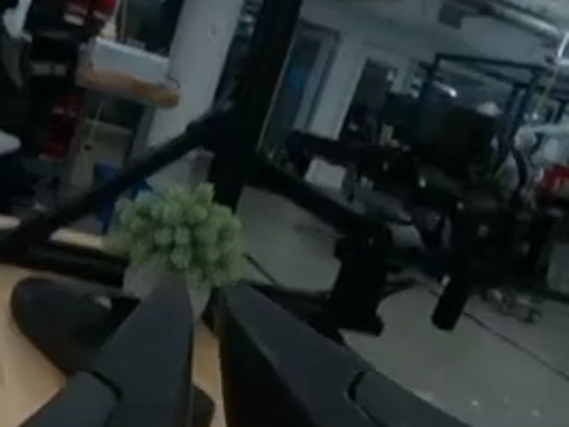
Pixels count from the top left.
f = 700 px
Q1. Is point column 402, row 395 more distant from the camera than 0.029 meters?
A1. Yep.

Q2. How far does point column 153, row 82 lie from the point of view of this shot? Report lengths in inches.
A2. 101.7 inches, roughly.

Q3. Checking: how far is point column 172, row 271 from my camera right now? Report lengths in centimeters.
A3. 69.3 centimeters, roughly.

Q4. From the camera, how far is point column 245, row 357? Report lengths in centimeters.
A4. Roughly 8.8 centimeters from the viewpoint.

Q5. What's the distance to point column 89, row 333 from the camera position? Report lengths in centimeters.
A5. I'd estimate 59.9 centimeters.

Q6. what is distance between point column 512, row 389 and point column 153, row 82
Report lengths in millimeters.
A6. The distance is about 2389 millimeters.

